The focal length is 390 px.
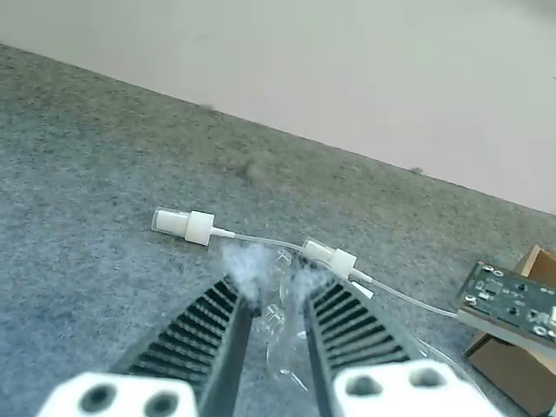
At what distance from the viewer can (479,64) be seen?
0.417 m

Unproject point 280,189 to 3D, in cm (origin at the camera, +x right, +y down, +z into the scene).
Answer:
(0.2, -1.7, 37.3)

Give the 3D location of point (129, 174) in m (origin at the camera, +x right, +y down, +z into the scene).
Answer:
(-0.121, -0.028, 0.321)

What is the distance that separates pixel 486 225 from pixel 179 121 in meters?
0.361

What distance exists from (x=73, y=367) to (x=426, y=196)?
1.277 ft

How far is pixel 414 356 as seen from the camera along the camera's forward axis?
0.085 meters

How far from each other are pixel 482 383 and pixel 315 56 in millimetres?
332

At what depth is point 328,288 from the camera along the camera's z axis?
113 mm

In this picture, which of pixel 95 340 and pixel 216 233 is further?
pixel 216 233

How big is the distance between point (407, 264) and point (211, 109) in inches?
10.63

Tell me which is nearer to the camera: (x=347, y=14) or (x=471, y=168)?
(x=347, y=14)

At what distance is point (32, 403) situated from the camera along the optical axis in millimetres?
180

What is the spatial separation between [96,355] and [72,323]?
24 mm

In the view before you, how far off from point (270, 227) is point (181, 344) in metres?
0.236

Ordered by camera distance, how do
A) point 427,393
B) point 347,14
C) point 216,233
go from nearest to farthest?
point 427,393 < point 216,233 < point 347,14

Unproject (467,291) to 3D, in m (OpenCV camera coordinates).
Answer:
(0.074, 0.033, 0.154)

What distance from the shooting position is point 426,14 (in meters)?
0.389

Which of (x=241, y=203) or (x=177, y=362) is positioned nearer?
(x=177, y=362)

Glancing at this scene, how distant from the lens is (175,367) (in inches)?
3.43

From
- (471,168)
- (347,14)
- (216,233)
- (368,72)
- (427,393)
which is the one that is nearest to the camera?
(427,393)

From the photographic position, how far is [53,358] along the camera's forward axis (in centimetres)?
19.8

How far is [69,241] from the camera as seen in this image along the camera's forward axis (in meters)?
0.253

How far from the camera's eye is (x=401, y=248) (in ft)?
1.192
